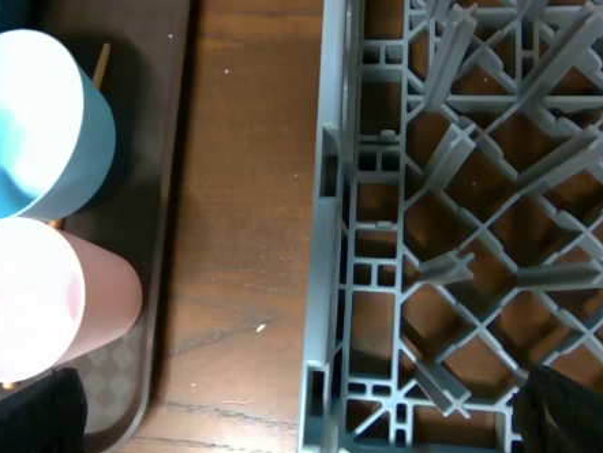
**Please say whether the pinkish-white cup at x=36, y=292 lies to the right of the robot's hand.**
no

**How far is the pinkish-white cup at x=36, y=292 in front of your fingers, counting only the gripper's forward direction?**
around 5.8 in

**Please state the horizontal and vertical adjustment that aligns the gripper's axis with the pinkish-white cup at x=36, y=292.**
left by 5.9 in; down by 2.4 in

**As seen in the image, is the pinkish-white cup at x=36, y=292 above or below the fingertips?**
above

